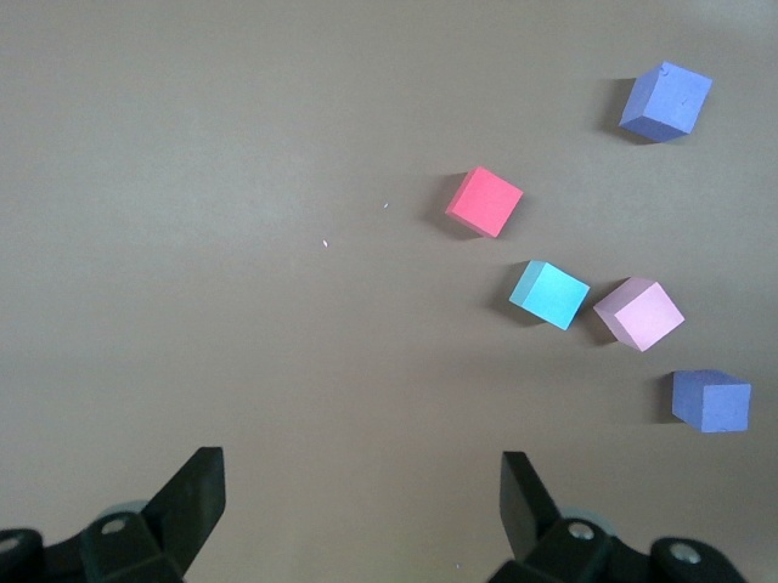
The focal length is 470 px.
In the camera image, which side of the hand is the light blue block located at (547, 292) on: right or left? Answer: right
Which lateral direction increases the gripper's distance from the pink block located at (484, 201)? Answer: left
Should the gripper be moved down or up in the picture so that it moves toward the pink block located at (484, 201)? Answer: up
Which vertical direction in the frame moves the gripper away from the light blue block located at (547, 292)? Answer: down
